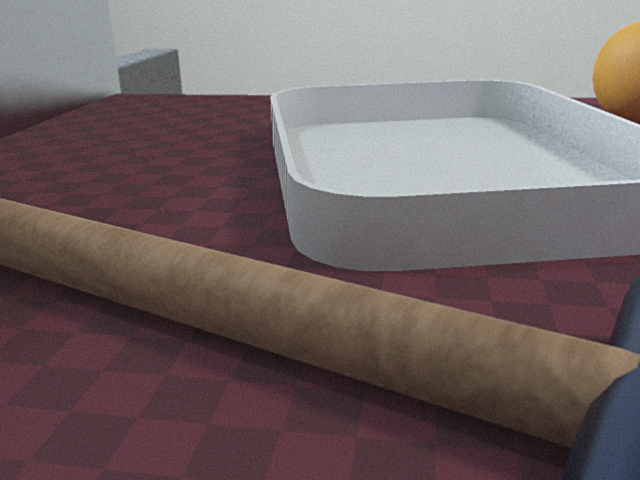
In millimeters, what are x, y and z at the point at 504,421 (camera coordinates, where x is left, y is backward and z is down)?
(-43, -151, 42)

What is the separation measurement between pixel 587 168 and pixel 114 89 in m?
0.448

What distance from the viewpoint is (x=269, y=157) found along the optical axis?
1.302ft

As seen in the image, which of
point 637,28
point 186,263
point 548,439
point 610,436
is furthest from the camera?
point 637,28

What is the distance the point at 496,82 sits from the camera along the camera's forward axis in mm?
463

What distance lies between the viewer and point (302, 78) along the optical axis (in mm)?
3385

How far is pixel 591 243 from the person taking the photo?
0.249 m

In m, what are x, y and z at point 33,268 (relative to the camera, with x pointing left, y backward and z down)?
(0.102, -0.231, 0.010)

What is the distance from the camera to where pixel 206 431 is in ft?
0.528

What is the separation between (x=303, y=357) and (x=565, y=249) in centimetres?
12.5

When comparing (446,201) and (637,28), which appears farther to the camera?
(637,28)

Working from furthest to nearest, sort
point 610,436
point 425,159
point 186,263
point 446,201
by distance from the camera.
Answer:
1. point 425,159
2. point 446,201
3. point 186,263
4. point 610,436

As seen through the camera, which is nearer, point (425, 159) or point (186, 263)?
point (186, 263)

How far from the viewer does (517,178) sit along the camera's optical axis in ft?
1.106

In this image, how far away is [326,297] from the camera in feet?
0.569

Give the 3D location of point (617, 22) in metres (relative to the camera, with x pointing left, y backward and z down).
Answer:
(-1.158, -2.516, -0.846)

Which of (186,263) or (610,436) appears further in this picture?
(186,263)

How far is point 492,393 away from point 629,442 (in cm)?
3.7

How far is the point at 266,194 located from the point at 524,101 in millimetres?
220

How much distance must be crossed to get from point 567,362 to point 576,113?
0.912 feet

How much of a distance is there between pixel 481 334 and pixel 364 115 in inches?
13.10

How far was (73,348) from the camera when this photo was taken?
0.650ft

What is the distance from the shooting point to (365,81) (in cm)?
319.2
